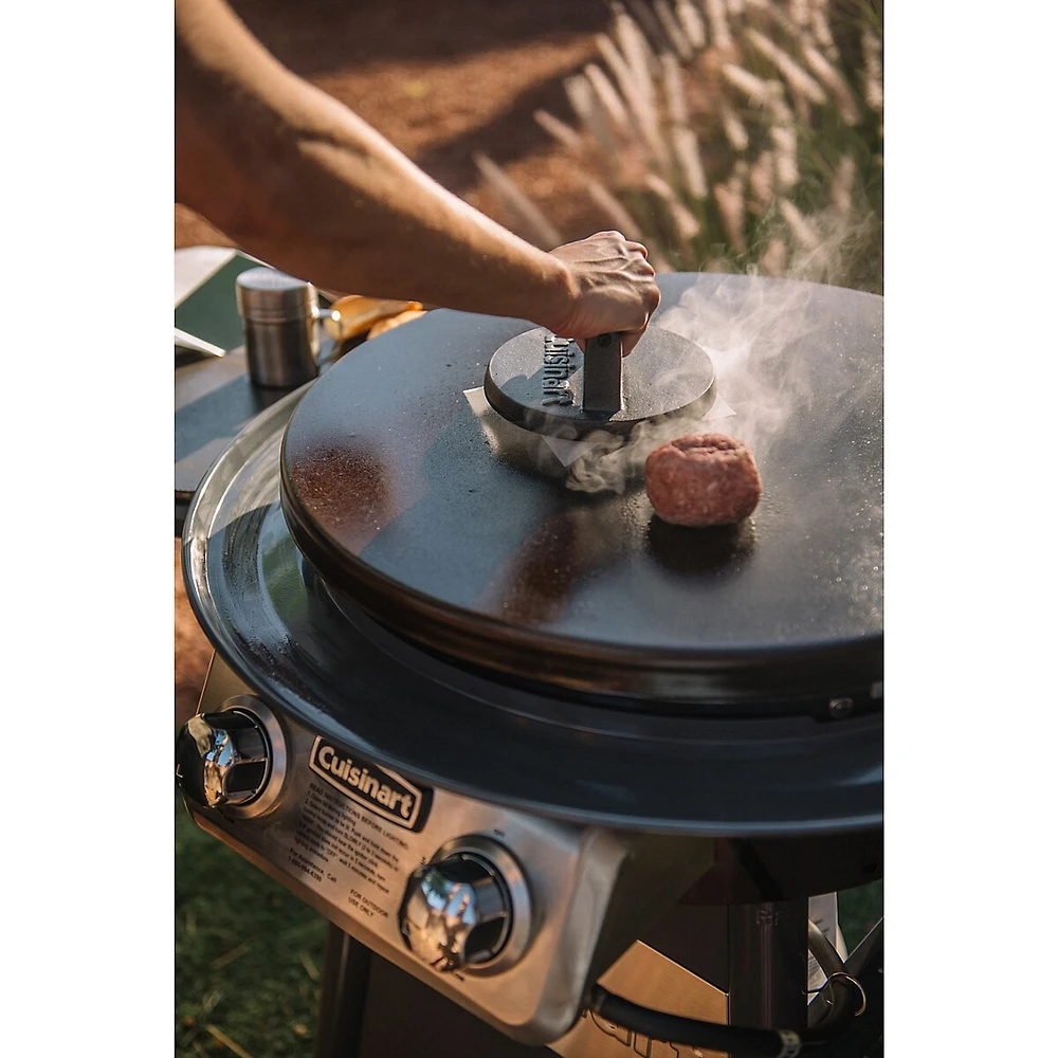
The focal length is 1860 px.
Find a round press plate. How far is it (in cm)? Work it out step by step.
Pixel: (559, 383)
Opposite edges: (485, 387), (713, 379)
Size in the image = √((713 - 485)² + (387 - 379)²) = 228 px
Physical size ≈ 15.9 cm
Depth = focal length × physical size / size in the image = 1860 × 15.9 / 228 = 129.7 cm
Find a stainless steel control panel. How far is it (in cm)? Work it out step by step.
Pixel: (427, 864)
Opposite edges: (178, 754), (622, 949)
Size in the image = √((622 - 178)² + (949 - 754)²) = 485 px
Physical size ≈ 28.7 cm
Depth = focal length × physical size / size in the image = 1860 × 28.7 / 485 = 110.1 cm
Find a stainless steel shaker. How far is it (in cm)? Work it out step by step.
Pixel: (278, 327)
Opposite edges: (266, 268), (291, 388)
Size in the image = √((291 - 266)² + (388 - 268)²) = 123 px
Physical size ≈ 11.2 cm
Depth = focal length × physical size / size in the image = 1860 × 11.2 / 123 = 169.4 cm
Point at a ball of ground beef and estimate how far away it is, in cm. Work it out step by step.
Pixel: (703, 480)
Opposite edges: (646, 479), (760, 481)
Size in the image = √((760 - 646)² + (481 - 479)²) = 114 px
Physical size ≈ 7.0 cm
Depth = focal length × physical size / size in the image = 1860 × 7.0 / 114 = 114.2 cm
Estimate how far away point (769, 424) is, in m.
1.274
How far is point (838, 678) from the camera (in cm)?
109.2
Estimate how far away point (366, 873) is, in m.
1.140
